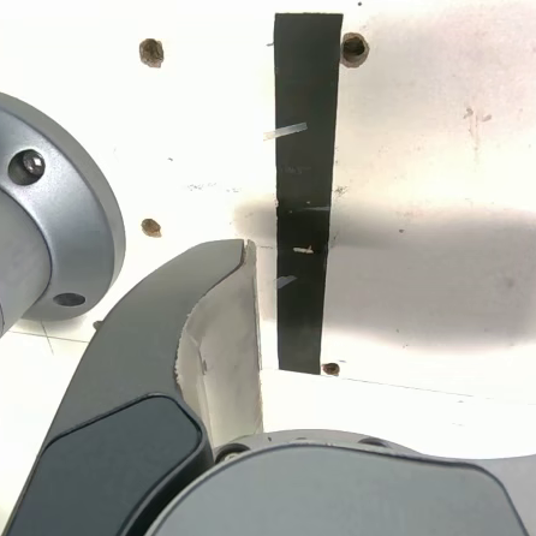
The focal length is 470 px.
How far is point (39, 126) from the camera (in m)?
0.169
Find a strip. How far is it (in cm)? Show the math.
Location: (304, 194)
Edges: (276, 190), (330, 194)
Span in pixels = √((330 - 276)² + (194 - 190)²) = 54 px
Actual span ≈ 2.0 cm
Depth = focal length × actual span / span in pixels = 470 × 2.0 / 54 = 17.4 cm
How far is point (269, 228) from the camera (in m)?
0.183
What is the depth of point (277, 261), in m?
0.191
